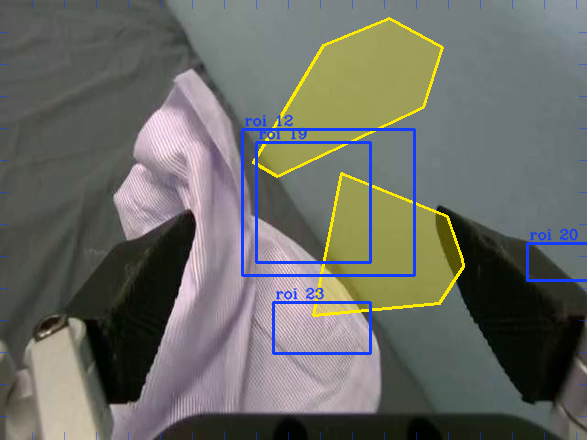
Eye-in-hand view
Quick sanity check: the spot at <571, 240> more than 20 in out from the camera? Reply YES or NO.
NO.
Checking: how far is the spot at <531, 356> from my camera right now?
3.0 in.
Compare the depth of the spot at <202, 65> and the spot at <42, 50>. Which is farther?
The spot at <202, 65>.
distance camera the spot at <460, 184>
13.9 in.
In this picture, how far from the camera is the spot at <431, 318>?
16.8 in.
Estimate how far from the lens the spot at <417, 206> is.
15.7 in.
